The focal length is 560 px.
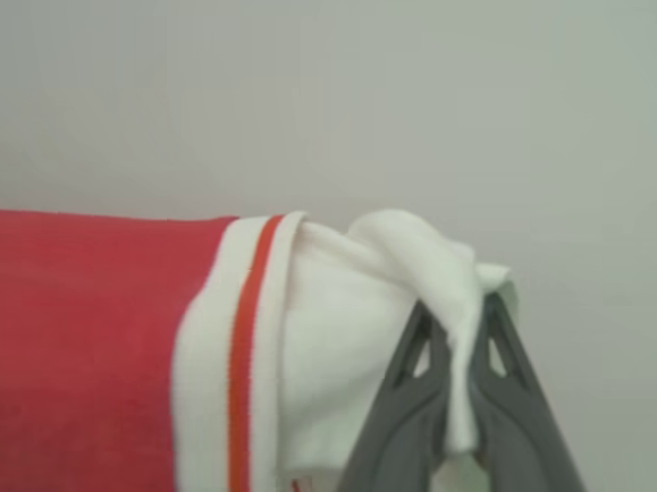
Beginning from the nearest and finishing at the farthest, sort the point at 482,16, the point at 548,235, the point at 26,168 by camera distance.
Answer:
the point at 482,16 → the point at 548,235 → the point at 26,168

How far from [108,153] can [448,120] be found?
0.18 m

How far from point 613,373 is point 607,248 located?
0.07 meters

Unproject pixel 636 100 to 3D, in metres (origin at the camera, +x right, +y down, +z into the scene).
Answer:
(0.131, -0.064, 0.222)

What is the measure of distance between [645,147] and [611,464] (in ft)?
0.63

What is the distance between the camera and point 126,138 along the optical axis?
308mm

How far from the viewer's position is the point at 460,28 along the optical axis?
23.5 centimetres

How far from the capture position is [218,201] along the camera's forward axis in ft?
1.00

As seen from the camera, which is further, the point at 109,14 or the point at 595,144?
the point at 109,14

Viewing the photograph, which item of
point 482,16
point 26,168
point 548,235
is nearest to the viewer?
point 482,16

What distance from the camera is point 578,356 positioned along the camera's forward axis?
0.28m

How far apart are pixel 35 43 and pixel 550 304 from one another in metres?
0.28

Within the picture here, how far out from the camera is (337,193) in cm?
28.3

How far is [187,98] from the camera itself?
28.8 centimetres

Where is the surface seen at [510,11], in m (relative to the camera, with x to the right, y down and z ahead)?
(0.075, -0.098, 0.225)

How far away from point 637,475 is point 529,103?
231mm

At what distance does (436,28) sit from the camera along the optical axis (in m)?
0.24

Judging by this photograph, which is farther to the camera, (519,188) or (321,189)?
(321,189)

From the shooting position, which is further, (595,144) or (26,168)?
(26,168)

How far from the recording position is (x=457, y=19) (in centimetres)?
23.4

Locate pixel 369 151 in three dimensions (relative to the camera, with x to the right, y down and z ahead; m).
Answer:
(0.020, -0.045, 0.269)

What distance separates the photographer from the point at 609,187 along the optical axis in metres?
0.24

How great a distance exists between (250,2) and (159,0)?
4.3cm
